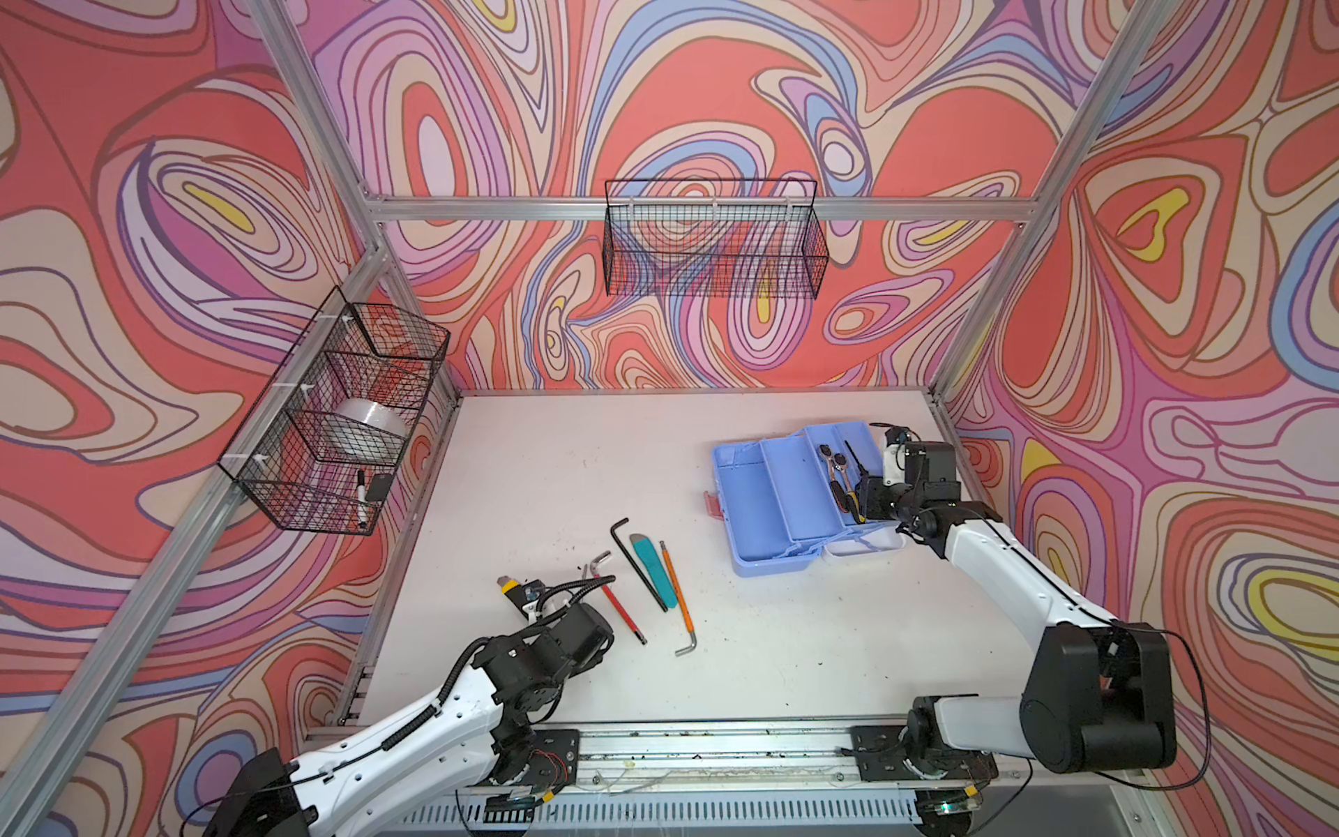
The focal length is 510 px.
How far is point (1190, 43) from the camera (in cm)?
67.9
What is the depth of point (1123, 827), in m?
0.711
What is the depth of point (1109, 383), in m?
0.788
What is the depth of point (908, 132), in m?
0.858
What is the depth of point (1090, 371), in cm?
82.6
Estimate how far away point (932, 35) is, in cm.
76.0
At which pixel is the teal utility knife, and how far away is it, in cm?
(651, 558), 95.5 cm
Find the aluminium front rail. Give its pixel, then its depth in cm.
(646, 755), 76.2 cm
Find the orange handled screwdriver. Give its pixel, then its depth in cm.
(668, 559), 95.2 cm
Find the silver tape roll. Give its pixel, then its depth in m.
(369, 410), 0.755 m
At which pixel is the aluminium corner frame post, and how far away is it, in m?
(1143, 26), 0.721 m
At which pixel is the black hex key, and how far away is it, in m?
(614, 533), 0.988 m
